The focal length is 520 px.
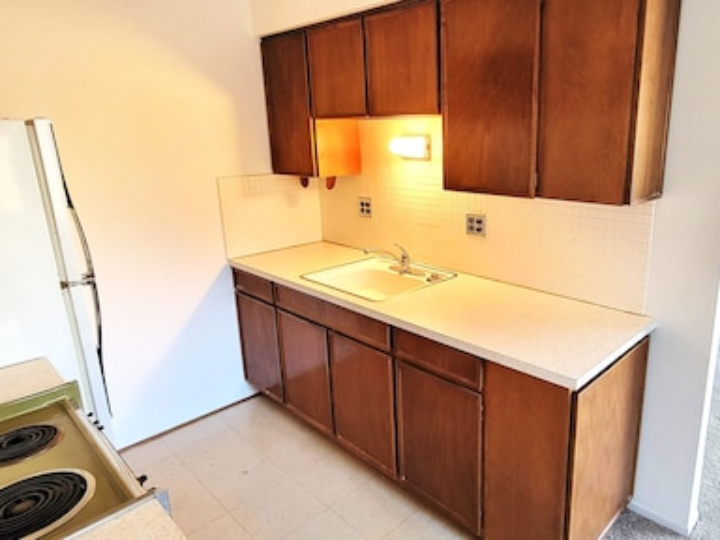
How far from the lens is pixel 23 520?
1.10 metres

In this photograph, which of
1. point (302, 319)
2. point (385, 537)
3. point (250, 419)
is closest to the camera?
point (385, 537)

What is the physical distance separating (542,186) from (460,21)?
26.4 inches

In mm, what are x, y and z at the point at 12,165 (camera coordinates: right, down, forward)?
(-1001, -307, 1717)

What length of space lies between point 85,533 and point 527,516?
129 centimetres

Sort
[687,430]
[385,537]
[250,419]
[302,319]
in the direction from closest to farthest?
1. [687,430]
2. [385,537]
3. [302,319]
4. [250,419]

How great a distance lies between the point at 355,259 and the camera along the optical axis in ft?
9.66

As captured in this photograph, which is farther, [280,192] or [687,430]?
[280,192]

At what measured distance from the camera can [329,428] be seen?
266 cm

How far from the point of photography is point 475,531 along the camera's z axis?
1912mm

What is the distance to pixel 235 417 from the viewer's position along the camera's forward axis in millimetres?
3161

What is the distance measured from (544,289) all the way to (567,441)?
79 cm

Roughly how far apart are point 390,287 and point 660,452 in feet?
4.79

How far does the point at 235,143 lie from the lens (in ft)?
9.75

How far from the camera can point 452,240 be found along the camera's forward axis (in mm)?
2516

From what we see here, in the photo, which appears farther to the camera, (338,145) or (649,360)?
(338,145)

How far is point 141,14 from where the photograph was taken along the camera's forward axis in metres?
2.60

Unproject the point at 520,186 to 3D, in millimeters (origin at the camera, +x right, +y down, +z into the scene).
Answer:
(574, -298, 1771)

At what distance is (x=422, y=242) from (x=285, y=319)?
0.81 metres

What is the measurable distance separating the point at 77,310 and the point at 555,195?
5.41ft

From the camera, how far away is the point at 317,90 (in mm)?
2628

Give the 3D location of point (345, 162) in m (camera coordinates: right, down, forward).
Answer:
(-0.06, -0.60, 2.91)

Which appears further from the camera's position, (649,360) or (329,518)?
(329,518)
